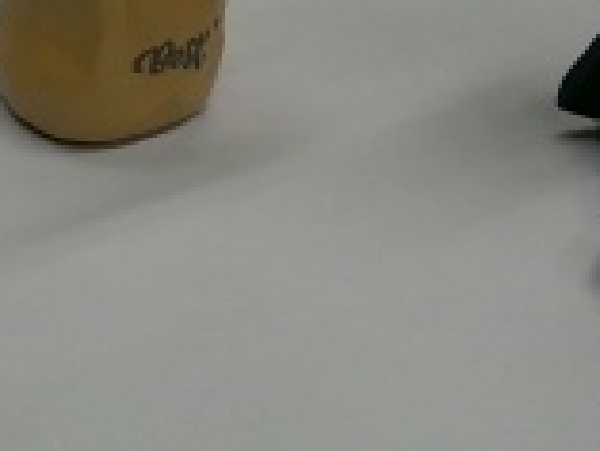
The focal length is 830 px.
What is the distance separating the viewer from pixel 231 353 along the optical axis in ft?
0.698

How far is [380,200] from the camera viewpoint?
0.946 feet

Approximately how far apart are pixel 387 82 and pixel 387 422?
0.641 ft

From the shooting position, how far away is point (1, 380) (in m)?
0.187

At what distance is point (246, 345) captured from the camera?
216 mm

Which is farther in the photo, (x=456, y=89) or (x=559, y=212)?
(x=456, y=89)

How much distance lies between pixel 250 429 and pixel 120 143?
0.128 meters

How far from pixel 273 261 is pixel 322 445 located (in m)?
0.066

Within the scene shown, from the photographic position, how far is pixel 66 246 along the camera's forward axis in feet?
0.762

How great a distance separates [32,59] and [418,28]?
225 millimetres

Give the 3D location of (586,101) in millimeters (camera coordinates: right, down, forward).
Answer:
(110, -49, 355)

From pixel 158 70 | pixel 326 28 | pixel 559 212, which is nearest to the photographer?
pixel 158 70

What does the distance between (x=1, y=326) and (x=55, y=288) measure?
2.0cm

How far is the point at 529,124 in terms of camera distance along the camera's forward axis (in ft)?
1.186

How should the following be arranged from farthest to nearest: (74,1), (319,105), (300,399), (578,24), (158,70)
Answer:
(578,24)
(319,105)
(158,70)
(74,1)
(300,399)

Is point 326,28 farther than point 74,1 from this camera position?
Yes

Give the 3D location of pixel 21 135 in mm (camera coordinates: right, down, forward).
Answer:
(-96, -31, 276)

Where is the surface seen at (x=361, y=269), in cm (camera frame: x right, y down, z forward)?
(1.7, 1.3, 25.5)

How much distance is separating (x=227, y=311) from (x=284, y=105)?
0.424ft

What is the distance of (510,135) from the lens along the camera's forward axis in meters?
0.349

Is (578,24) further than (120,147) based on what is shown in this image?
Yes

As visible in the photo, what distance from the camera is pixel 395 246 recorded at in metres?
0.269

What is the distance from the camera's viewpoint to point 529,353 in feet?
0.791
